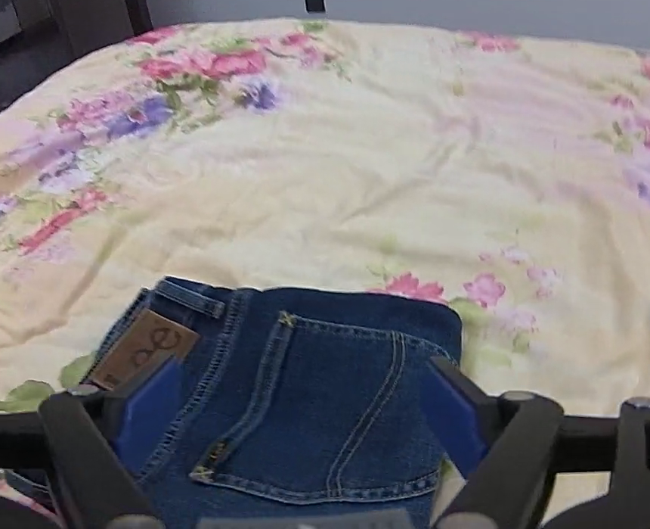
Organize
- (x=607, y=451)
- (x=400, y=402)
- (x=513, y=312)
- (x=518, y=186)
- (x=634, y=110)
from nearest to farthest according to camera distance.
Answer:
1. (x=607, y=451)
2. (x=400, y=402)
3. (x=513, y=312)
4. (x=518, y=186)
5. (x=634, y=110)

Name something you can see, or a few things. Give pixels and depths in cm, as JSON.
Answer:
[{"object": "stitched back pocket", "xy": [348, 412], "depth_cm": 34.5}, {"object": "folded dark blue denim pants", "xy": [310, 389], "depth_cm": 35.9}]

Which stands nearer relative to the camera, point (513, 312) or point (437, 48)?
point (513, 312)

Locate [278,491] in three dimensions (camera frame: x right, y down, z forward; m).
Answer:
(-0.025, 0.128, 0.300)

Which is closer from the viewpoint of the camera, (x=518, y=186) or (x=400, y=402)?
(x=400, y=402)

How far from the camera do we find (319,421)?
342mm

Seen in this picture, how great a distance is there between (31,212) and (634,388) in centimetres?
63.8

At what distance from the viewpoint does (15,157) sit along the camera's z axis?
27.33 inches

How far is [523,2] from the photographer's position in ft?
5.452

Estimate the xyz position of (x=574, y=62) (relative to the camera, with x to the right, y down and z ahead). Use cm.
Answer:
(35.6, -27.9, 70.8)

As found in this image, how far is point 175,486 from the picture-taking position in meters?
0.297

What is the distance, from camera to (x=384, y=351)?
1.208 feet

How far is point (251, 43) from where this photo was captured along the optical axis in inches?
35.97

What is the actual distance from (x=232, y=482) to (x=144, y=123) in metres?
0.562

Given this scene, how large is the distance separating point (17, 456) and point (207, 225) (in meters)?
0.465

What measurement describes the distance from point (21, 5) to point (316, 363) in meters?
4.281

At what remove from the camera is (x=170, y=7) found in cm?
229.3

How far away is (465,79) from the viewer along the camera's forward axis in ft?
2.333
